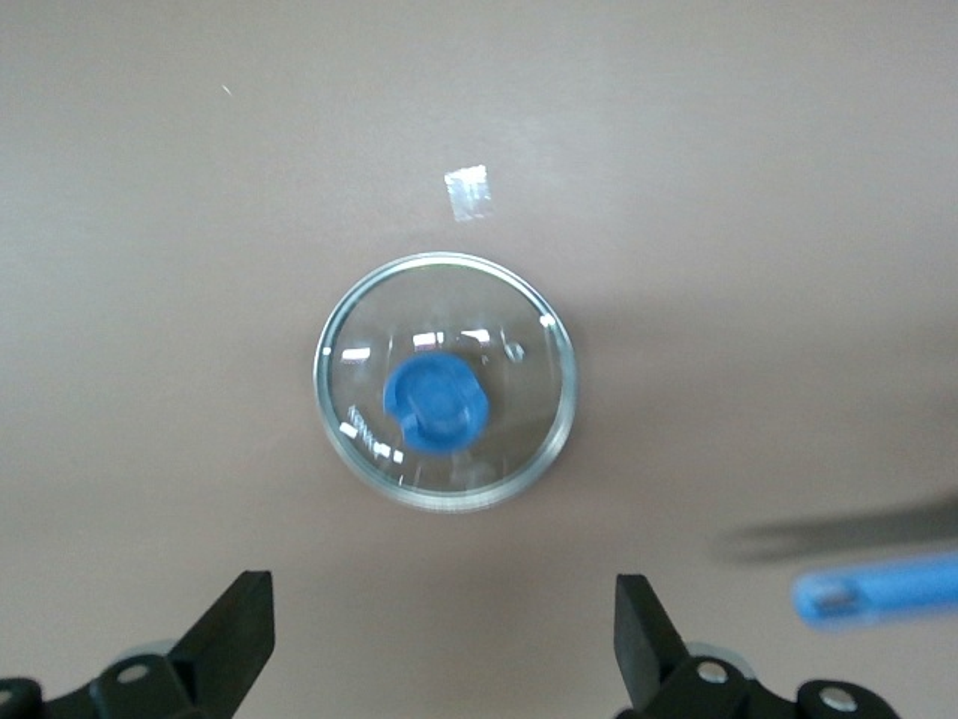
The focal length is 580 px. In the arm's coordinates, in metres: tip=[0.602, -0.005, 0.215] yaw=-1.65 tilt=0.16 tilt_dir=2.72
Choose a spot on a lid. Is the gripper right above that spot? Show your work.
Lid: pixel (445, 381)
Going straight down, the gripper lands at: (482, 401)
Offset right in the picture ≈ -0.020 m
Offset up in the picture ≈ 0.012 m
Picture right, in the arm's axes = (cos(yaw), sin(yaw)) = (cos(-1.65), sin(-1.65)) = (-0.079, -0.997)
Picture up, in the arm's axes = (-sin(yaw), cos(yaw)) = (0.997, -0.079)
Move = offset right · picture right + offset up · picture up = -0.020 · (-0.079, -0.997) + 0.012 · (0.997, -0.079) = (0.014, 0.019) m
Target = tip + move = (0.602, -0.005) + (0.014, 0.019) = (0.616, 0.014) m
Length of the move = √(0.014² + 0.019²) = 0.024 m
Lined up (within 0.02 m)? 0.024 ≥ 0.02, so no
